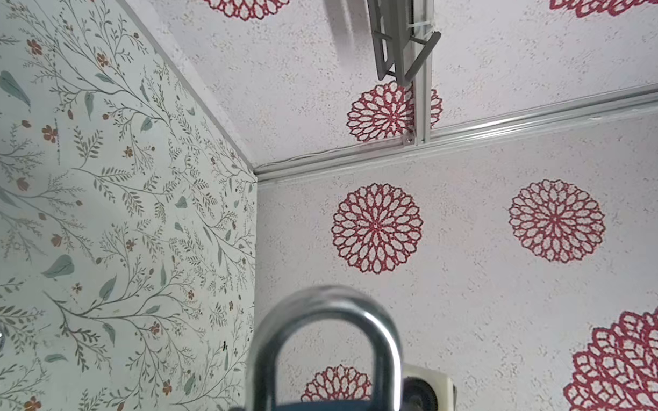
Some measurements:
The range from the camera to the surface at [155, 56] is 0.57 m.
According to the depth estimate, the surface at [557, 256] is 0.69 m from the camera.
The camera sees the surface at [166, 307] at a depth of 0.49 m.
